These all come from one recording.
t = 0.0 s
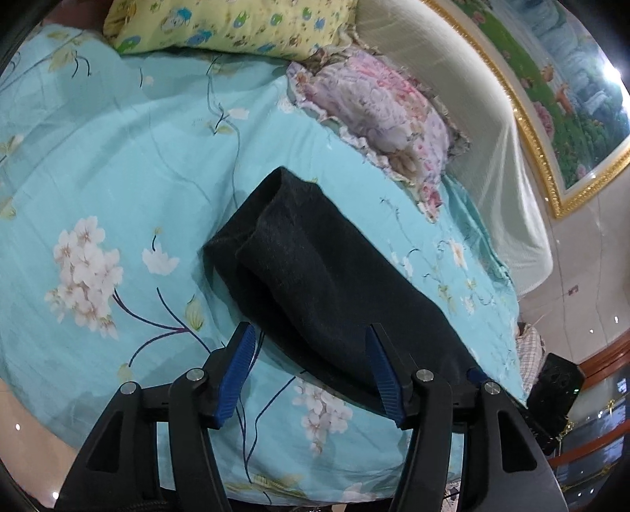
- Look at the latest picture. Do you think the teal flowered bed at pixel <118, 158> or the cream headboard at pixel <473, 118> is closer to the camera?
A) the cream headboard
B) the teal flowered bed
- B)
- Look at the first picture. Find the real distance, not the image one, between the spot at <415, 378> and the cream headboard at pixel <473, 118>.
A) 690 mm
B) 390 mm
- A)
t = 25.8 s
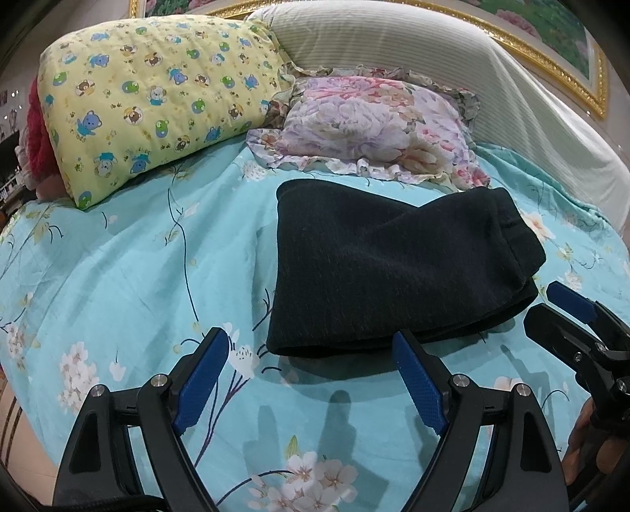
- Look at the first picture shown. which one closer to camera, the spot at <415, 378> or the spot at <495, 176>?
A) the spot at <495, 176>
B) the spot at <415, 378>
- B)
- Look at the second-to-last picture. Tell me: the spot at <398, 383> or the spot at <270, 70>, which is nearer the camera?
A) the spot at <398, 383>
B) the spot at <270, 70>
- A)
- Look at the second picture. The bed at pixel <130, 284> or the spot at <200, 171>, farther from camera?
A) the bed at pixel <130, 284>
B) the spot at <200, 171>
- B)
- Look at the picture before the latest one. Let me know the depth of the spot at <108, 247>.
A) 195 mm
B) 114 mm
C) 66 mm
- B)
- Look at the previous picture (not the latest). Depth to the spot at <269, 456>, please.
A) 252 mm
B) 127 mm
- B)
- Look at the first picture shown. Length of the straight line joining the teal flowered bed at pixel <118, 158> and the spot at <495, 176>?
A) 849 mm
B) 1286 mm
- A)
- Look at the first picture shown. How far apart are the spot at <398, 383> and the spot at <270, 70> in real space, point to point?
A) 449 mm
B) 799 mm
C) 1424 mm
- A)
